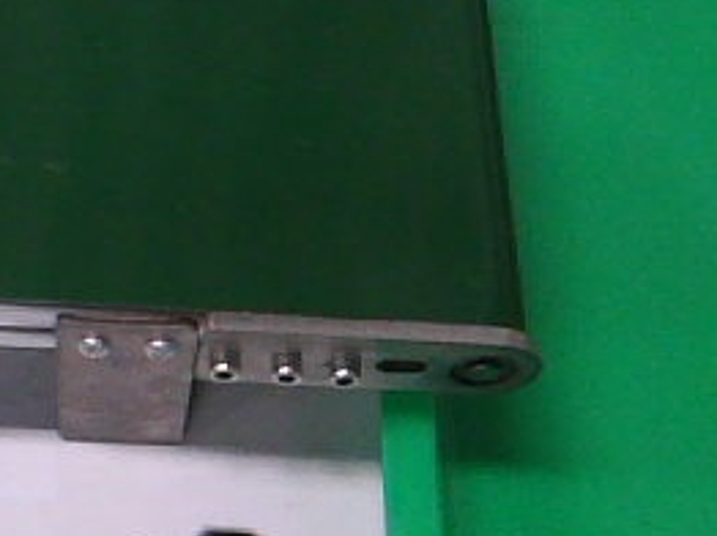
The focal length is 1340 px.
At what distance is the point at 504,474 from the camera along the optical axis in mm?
371

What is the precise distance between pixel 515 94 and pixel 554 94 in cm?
1.2

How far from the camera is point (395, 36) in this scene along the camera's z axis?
355mm

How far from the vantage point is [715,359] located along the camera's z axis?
0.40 meters

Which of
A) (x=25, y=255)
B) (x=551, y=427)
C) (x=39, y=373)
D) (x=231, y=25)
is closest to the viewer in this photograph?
(x=25, y=255)

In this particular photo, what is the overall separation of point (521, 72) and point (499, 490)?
0.15 metres

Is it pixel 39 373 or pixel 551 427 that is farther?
pixel 551 427

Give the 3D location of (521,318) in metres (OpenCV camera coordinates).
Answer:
(0.037, 0.012, 0.320)

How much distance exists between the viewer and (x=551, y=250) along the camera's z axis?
16.18 inches

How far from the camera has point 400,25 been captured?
35.7cm

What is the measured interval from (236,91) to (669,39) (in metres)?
0.18

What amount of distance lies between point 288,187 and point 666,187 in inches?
6.02

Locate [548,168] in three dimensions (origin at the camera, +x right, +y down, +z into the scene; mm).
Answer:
(58, -31, 427)

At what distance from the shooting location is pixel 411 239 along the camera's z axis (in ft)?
1.06

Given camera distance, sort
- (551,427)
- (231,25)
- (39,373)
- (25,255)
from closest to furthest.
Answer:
1. (25,255)
2. (39,373)
3. (231,25)
4. (551,427)

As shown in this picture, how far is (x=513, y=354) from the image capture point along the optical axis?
31.7 centimetres

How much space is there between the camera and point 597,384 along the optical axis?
1.279ft

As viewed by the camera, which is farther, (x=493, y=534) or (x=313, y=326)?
(x=493, y=534)

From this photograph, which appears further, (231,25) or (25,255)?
(231,25)

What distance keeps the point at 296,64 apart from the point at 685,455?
0.496 feet

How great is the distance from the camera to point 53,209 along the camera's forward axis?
30.9cm

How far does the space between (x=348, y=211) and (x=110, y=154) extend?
59 millimetres

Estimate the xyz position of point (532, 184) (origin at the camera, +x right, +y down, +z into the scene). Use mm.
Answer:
(52, -25, 423)
